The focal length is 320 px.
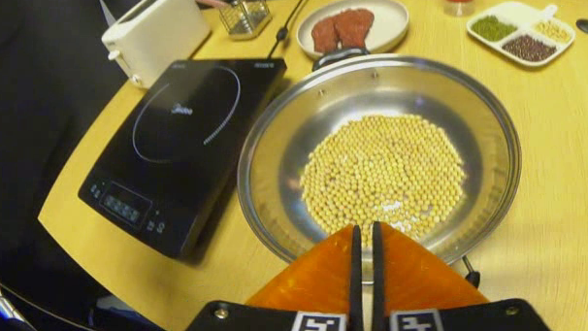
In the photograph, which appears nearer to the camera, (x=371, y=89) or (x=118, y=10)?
(x=371, y=89)

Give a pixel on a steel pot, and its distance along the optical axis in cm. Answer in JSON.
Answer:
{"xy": [378, 160], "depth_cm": 32.7}

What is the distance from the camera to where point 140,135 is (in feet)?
1.40

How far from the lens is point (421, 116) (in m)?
0.33

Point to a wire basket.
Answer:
(245, 10)

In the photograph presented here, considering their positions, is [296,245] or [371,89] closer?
[296,245]

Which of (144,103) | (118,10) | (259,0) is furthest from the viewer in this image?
(118,10)

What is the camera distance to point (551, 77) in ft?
0.98

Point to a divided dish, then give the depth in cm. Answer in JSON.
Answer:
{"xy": [522, 34], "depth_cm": 34.2}

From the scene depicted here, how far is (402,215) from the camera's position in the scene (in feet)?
0.96

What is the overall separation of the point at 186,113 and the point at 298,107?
0.584ft

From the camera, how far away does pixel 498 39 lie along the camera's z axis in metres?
0.36

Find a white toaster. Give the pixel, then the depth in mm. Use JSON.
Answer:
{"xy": [155, 31], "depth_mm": 519}

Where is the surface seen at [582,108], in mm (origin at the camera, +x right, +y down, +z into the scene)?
(354, -59, 257)

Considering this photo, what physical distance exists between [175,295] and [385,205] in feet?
0.92

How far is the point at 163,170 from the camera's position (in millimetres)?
374

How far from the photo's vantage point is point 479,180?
0.865 ft

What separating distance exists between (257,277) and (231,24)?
55.3cm

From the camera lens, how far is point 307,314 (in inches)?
3.18

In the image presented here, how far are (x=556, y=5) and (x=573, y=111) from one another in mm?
325

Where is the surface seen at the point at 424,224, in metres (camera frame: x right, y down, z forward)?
(0.120, 0.069, 0.276)

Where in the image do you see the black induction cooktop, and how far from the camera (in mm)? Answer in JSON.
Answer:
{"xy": [179, 141], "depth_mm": 395}
